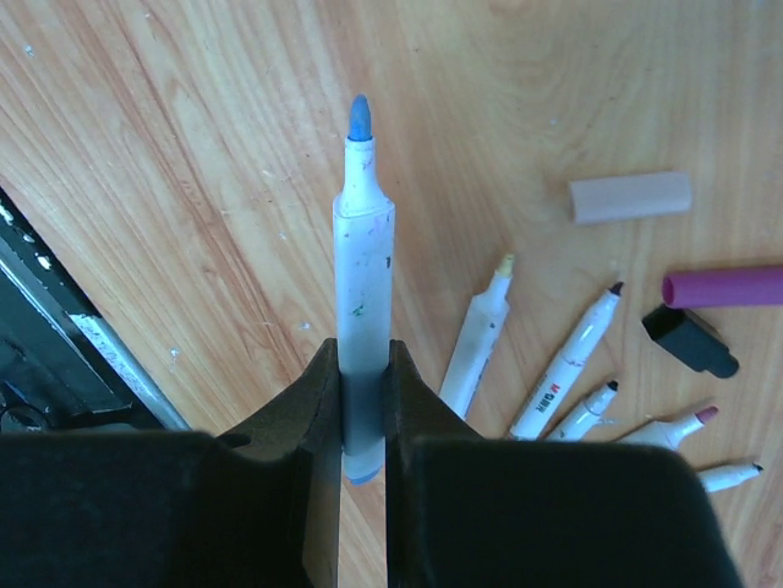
### Can u tell how long the black cap is
No need to be exact. Tell me briefly.
3 centimetres.

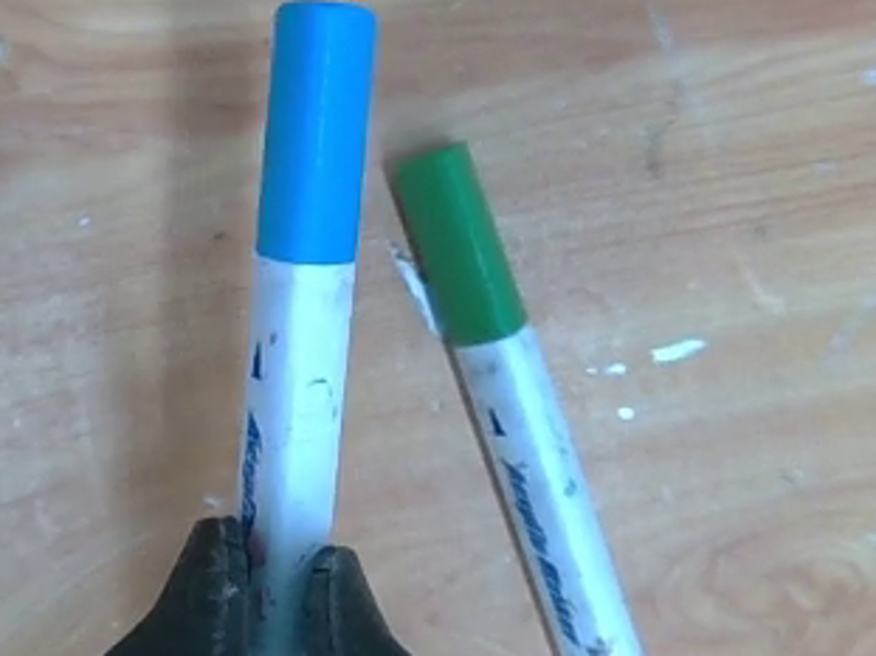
### Can u tell how long the blue pen cap near [322, 54] is
No need to be exact. Tell me briefly.
3 centimetres.

